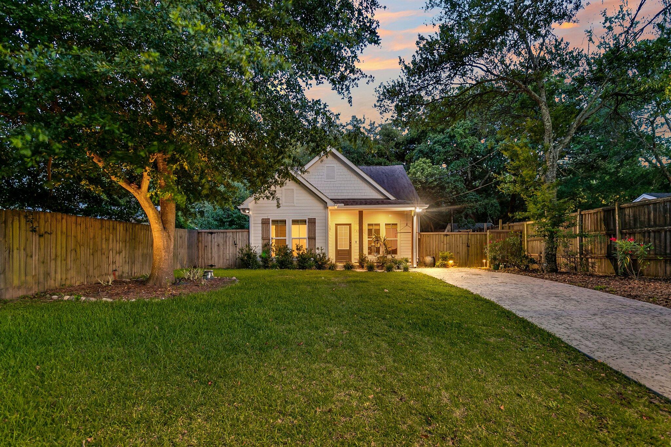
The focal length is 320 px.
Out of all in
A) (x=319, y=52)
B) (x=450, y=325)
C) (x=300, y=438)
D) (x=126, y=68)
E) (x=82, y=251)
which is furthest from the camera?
(x=82, y=251)

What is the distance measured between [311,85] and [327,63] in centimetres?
70

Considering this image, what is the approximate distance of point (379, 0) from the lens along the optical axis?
22.1ft

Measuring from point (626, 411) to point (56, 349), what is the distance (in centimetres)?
526

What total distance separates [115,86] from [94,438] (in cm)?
431

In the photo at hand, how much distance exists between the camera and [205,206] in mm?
22172

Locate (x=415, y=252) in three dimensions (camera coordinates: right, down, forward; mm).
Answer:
(3516, 1300, 13930)

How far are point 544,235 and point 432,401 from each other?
949 centimetres

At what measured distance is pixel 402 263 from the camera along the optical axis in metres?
12.5

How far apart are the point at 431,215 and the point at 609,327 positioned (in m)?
19.8

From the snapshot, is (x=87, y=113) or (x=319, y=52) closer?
(x=87, y=113)

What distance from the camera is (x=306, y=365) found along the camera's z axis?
10.4ft

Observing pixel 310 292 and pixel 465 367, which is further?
pixel 310 292

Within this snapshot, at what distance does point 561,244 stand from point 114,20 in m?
12.0

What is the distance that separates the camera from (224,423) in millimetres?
2229

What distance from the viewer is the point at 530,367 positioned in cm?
321

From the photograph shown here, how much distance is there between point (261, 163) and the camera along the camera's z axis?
7.54 m

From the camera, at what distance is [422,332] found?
13.9 feet

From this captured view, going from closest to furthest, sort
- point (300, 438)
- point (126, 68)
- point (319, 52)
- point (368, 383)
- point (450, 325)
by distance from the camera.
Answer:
point (300, 438) < point (368, 383) < point (126, 68) < point (450, 325) < point (319, 52)

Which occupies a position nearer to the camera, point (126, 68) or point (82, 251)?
point (126, 68)

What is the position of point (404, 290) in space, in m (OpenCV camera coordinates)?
(1.57, 1.52, 7.15)

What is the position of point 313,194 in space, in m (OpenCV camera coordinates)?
(-0.97, -1.27, 13.62)

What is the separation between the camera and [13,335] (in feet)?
11.9
